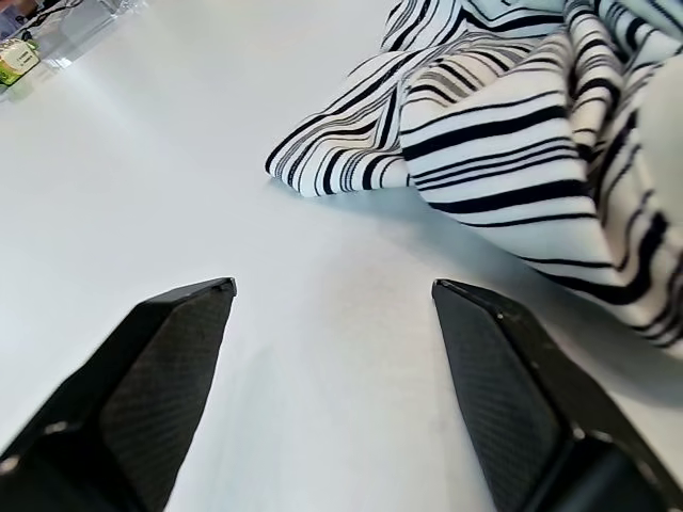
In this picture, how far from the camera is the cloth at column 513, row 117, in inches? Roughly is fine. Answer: Estimated at 3 inches.
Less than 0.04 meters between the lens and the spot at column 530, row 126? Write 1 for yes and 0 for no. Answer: 0
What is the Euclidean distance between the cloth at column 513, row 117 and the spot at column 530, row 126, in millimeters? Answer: I'd say 5 millimeters.
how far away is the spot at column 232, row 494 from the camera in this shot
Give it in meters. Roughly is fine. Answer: That's 0.10 meters.
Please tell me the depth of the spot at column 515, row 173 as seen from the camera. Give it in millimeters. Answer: That's 83 millimeters.
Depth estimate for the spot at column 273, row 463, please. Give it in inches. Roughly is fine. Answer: 4 inches, roughly.
